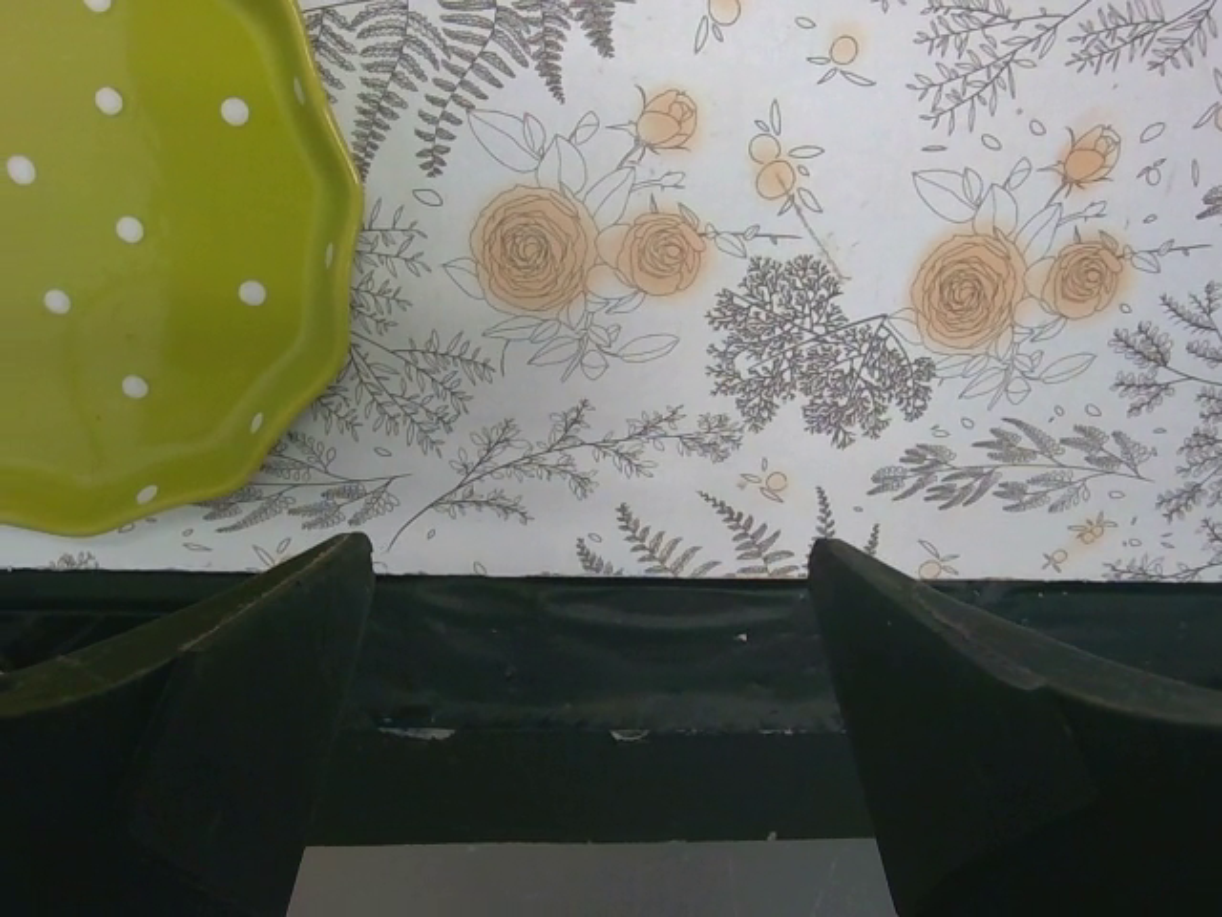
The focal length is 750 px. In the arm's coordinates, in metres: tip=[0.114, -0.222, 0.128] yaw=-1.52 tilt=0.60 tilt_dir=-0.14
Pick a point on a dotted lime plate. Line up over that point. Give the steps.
Dotted lime plate: pixel (180, 191)
Going straight down, the gripper lands at: (550, 426)
Error right in the image ≈ -0.107 m
Error up in the image ≈ 0.075 m
Image right, in the arm's axes = (cos(yaw), sin(yaw)) = (cos(-1.52), sin(-1.52)) = (0.051, -0.999)
Image up, in the arm's axes = (-sin(yaw), cos(yaw)) = (0.999, 0.051)
Move = error right × image right + error up × image up = -0.107 × (0.051, -0.999) + 0.075 × (0.999, 0.051) = (0.069, 0.111) m
New position = tip + move = (0.114, -0.222) + (0.069, 0.111) = (0.183, -0.111) m
Distance to move = √(0.069² + 0.111²) = 0.131 m
Lined up before the move (within 0.02 m)? 0.131 ≥ 0.02, so no
